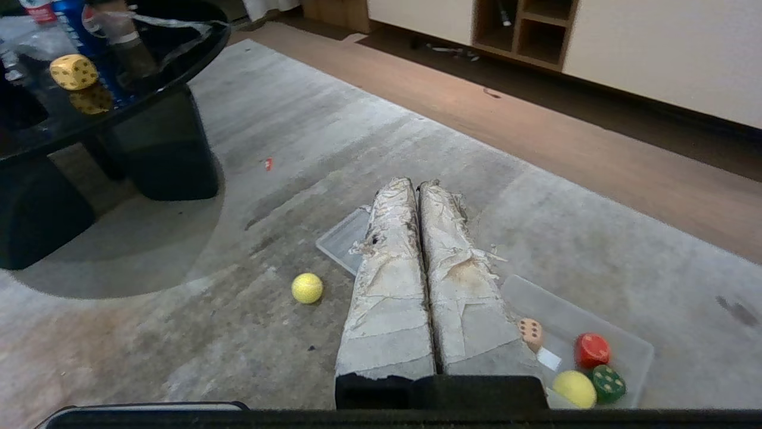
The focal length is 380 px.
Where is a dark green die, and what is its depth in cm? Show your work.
Pixel: (606, 382)
Opposite edges: (595, 387), (623, 378)
Apparent size = sqrt((623 - 595)^2 + (387 - 378)^2) = 29 px
Actual size ≈ 4.9 cm
Distance from the camera = focal length * actual size / apparent size = 380 * 4.9 / 29 = 64.2 cm
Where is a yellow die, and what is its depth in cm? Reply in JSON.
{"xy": [73, 72], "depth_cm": 70.4}
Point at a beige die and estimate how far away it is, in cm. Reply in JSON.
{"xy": [531, 333], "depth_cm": 70.2}
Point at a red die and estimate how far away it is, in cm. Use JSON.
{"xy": [592, 349], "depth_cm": 67.0}
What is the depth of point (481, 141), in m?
1.216
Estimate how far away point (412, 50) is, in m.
1.730
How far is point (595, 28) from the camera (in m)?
1.120
